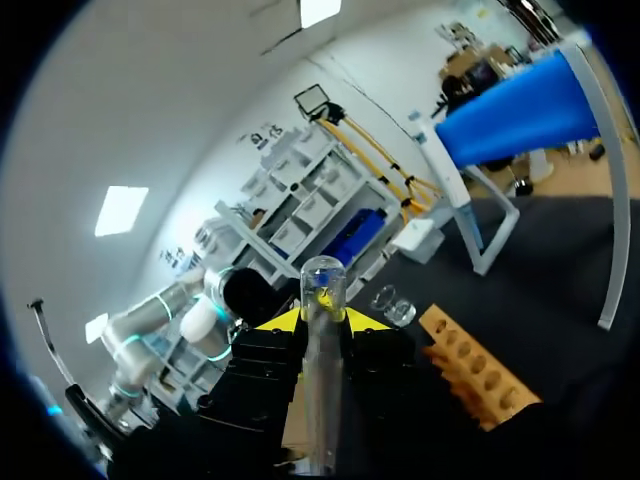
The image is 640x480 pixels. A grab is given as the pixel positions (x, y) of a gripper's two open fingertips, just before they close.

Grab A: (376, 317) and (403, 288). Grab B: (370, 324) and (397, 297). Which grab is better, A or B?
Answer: A

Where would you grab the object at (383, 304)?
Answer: [[379, 319], [404, 290]]

